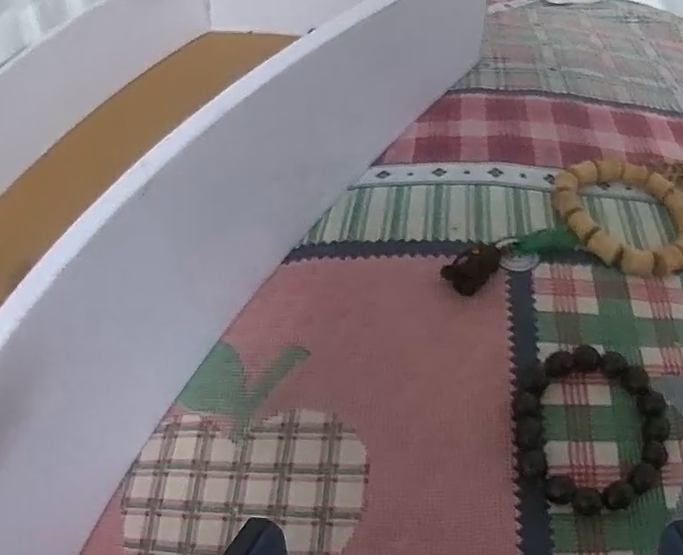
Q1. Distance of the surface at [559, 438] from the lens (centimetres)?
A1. 19.2

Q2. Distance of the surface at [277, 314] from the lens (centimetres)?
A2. 25.4

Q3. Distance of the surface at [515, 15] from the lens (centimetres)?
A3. 46.6

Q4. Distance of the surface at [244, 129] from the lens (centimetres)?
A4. 21.6

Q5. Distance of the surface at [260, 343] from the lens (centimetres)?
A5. 24.5

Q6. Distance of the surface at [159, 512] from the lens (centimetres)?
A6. 19.8

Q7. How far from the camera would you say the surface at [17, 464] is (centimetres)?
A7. 15.7

